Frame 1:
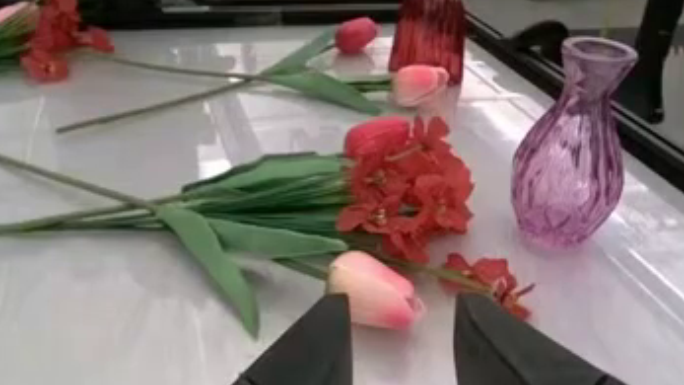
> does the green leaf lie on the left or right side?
left
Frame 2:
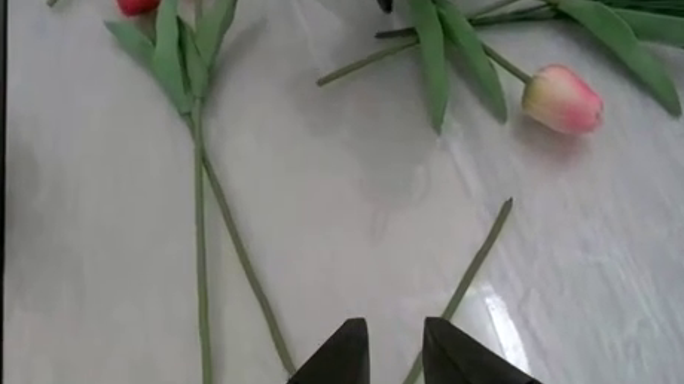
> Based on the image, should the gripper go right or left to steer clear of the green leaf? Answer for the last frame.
left
